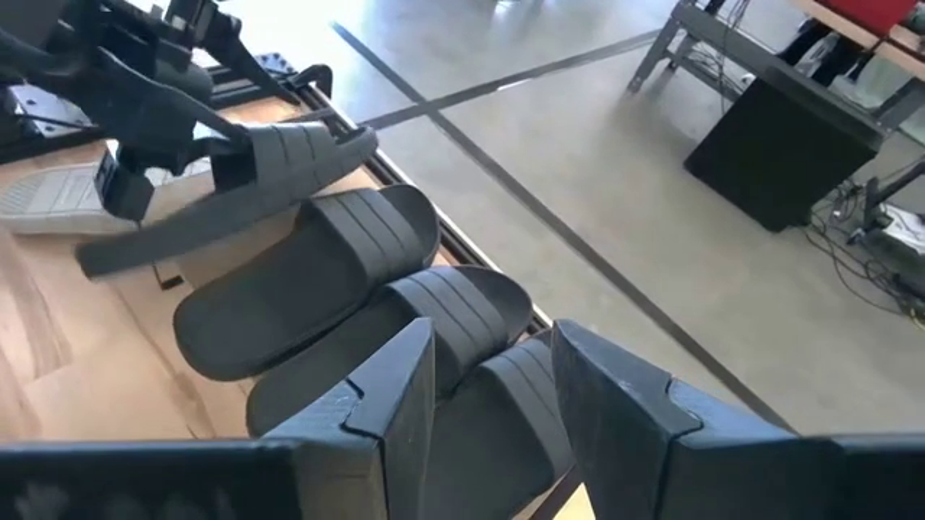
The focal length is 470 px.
How far is the black slide @ (364, 239) from the end effector fingertips? Use a full sentence. Answer: From the end effector fingertips to the black slide @ (364, 239) it is 28.2 centimeters.
What lateral offset do the fingertips have to make up to be aligned with the grey slide @ (297, 159)? Use a full sentence. Answer: To be in line with the grey slide @ (297, 159), the fingertips should slide 13.8 centimeters left.
After a 20 centimeters push forward along its pointing axis, is the end effector still shy of the grey slide @ (297, 159)? (Y/N) Answer: Y
